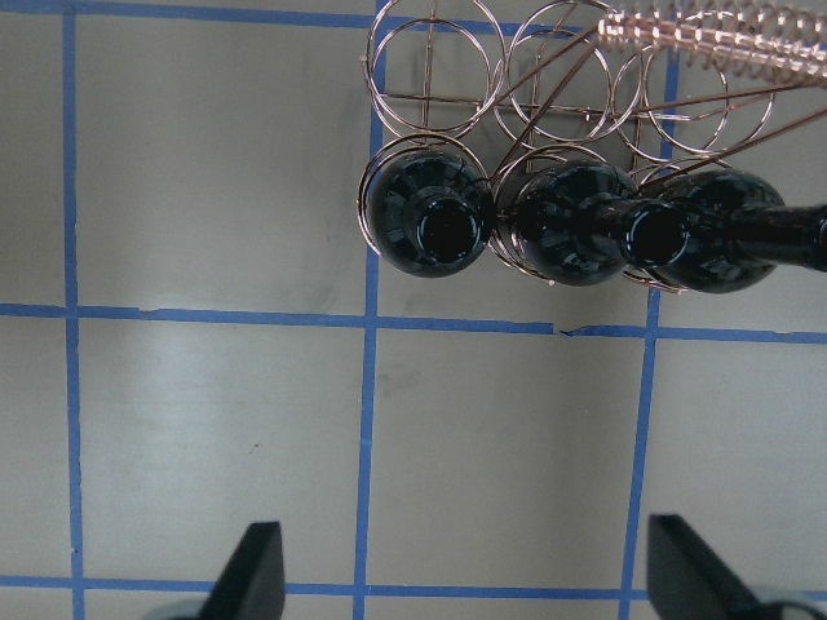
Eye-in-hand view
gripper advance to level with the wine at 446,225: 0.085m.
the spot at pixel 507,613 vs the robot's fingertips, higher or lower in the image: Lower.
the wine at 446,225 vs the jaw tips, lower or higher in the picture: Higher.
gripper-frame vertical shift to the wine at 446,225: Up by 0.085m.
